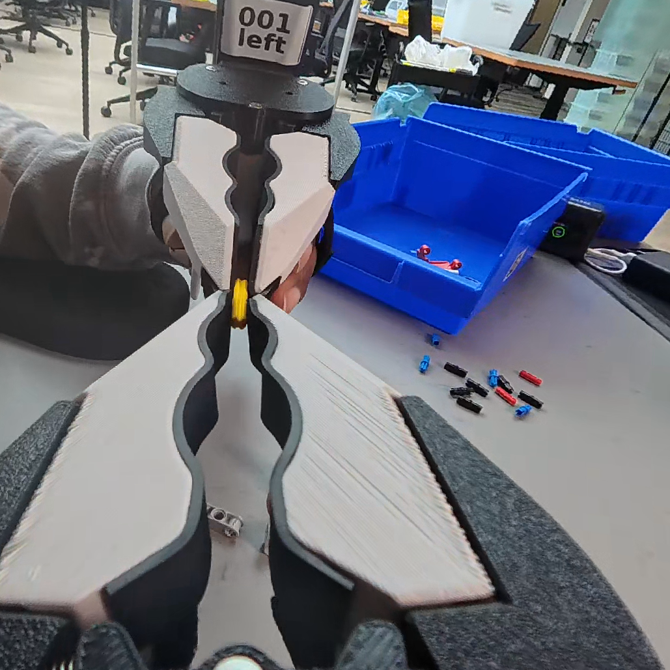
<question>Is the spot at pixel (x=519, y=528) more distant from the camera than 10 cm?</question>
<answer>No.</answer>
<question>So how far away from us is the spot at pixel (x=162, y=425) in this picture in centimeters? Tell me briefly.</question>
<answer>About 8.5 cm.</answer>
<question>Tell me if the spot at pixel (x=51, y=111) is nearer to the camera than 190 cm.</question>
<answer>No.</answer>
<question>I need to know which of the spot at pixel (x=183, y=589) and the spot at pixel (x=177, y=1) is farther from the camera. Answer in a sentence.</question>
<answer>The spot at pixel (x=177, y=1) is farther.</answer>
